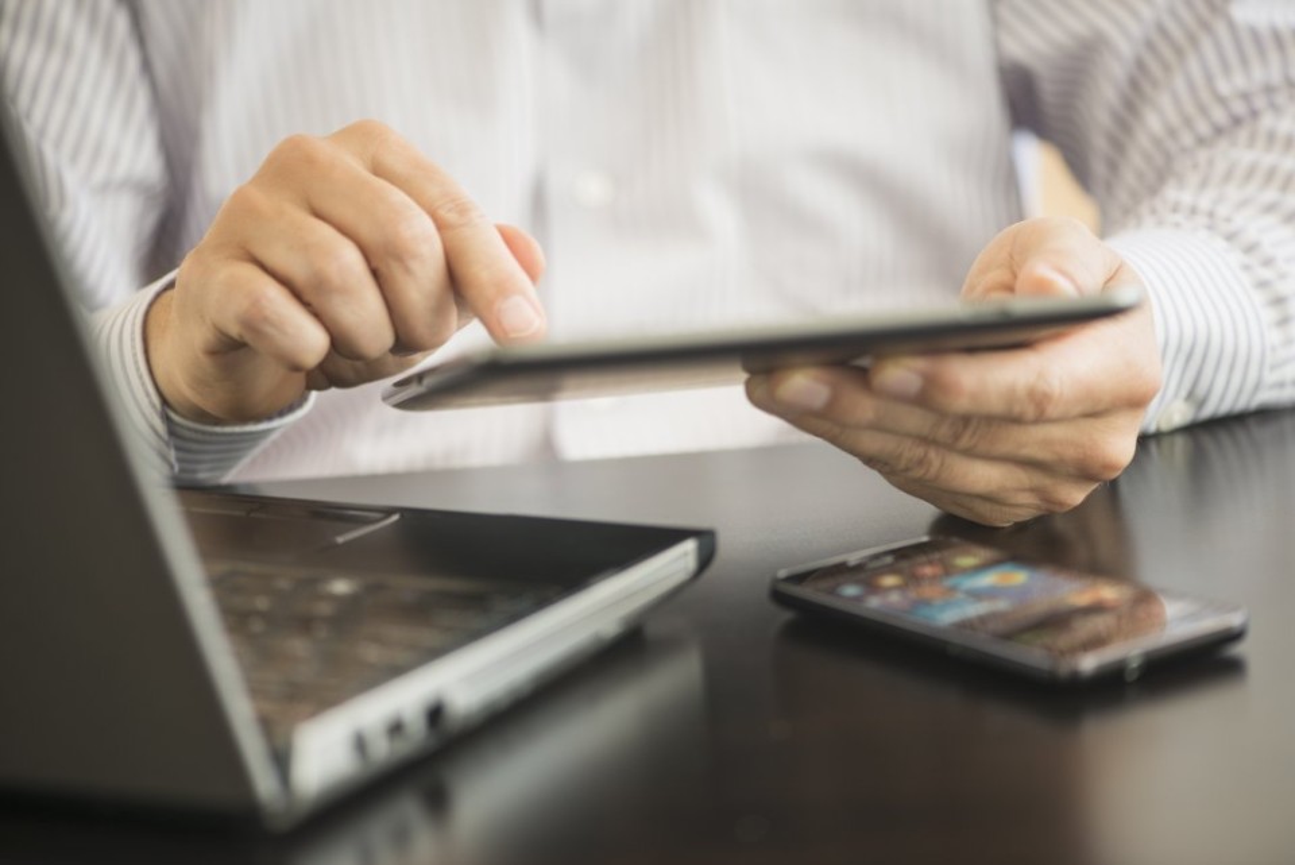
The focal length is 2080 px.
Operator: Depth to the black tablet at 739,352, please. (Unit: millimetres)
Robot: 554
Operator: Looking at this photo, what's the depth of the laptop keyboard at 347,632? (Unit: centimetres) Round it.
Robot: 55
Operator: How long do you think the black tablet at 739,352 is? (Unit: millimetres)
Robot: 207
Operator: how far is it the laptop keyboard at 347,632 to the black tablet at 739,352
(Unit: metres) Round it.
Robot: 0.13
